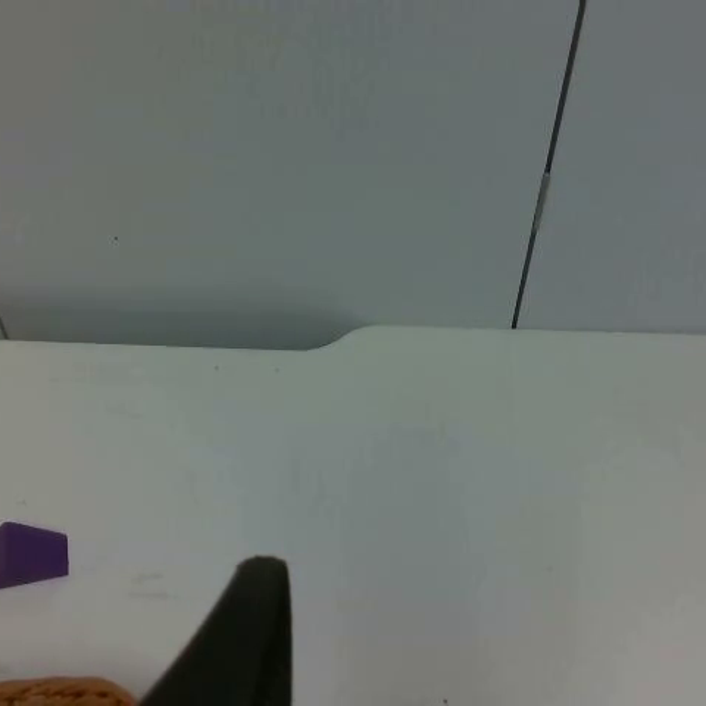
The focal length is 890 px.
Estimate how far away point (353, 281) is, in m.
0.661
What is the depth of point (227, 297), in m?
0.685
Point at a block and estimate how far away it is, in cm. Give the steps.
Position in the image: (21, 558)
Endpoints: (9, 523), (21, 585)
Size in the image = √((21 − 9)² + (585 − 523)²) = 63 px
True size ≈ 3.9 cm
Distance from the camera = focal length × true size ÷ size in the image = 890 × 3.9 ÷ 63 = 55.1 cm
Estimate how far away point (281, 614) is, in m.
0.099
